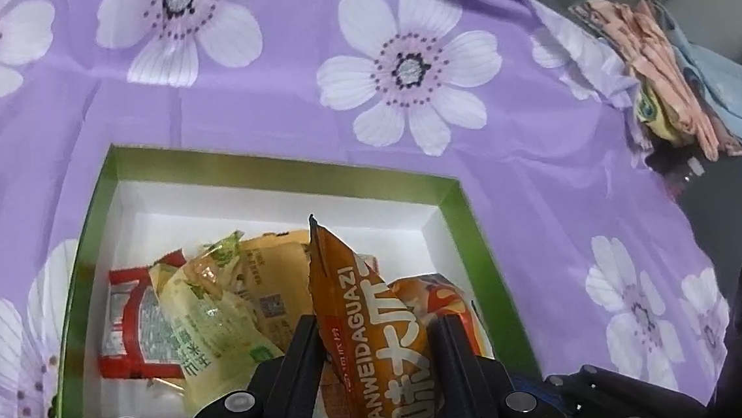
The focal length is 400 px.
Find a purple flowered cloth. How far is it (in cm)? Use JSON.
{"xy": [82, 27], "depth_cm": 32.5}
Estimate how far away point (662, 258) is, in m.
0.590
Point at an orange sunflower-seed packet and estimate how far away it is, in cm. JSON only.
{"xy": [379, 390], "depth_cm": 10.5}
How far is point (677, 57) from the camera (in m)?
0.564
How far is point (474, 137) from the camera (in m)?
0.507
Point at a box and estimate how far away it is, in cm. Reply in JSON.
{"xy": [155, 201], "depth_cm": 26.5}
